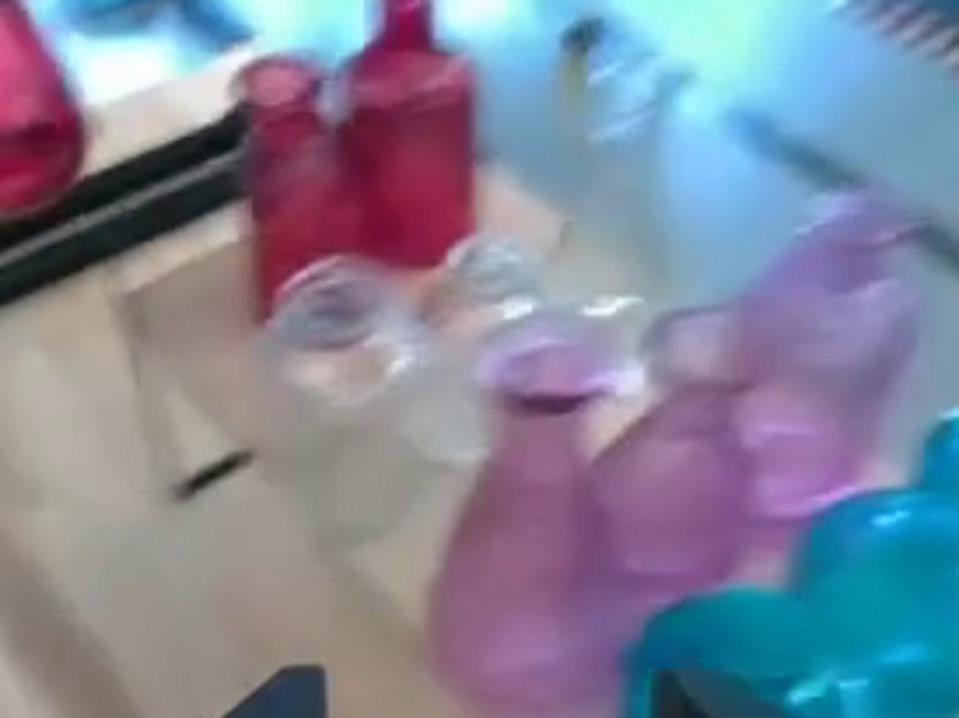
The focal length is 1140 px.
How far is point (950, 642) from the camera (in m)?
0.30
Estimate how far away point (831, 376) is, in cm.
35.9
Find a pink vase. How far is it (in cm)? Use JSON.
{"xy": [670, 478], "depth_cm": 36.1}
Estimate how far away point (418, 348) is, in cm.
39.8
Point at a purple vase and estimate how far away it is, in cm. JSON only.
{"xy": [523, 600], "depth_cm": 34.9}
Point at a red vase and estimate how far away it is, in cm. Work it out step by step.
Location: (407, 134)
Endpoints: (348, 117), (474, 117)
Size in pixels = 474 - 348 = 126 px
Real size ≈ 5.3 cm
Depth = focal length * real size / size in pixels = 1140 * 5.3 / 126 = 48.0 cm
